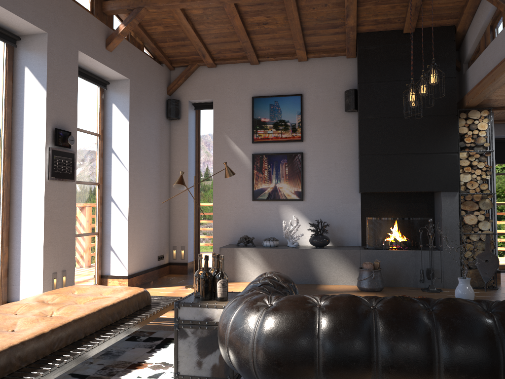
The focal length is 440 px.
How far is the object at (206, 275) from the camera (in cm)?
285.4
